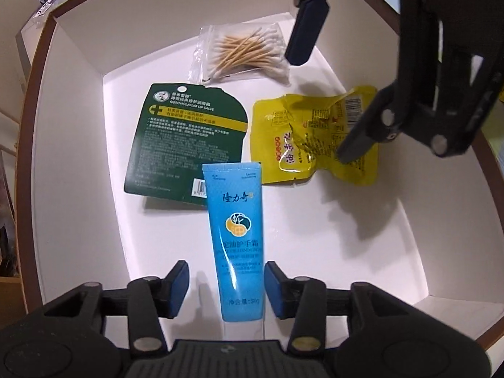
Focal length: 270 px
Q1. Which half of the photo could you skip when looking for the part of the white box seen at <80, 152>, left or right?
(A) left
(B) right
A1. B

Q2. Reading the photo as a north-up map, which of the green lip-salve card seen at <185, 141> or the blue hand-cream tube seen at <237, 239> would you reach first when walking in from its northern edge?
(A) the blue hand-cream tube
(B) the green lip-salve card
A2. B

